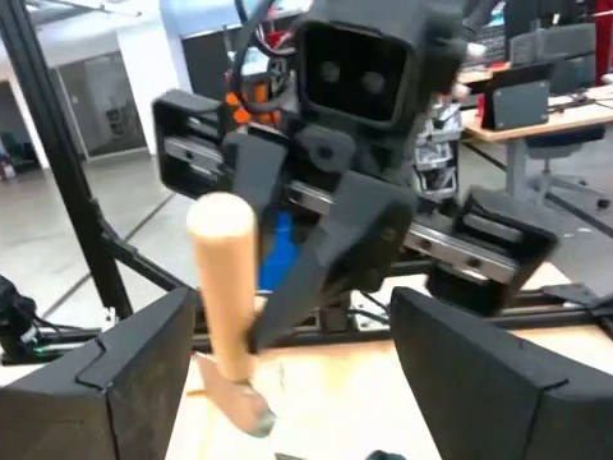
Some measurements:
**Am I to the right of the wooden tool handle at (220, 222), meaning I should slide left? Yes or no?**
Yes

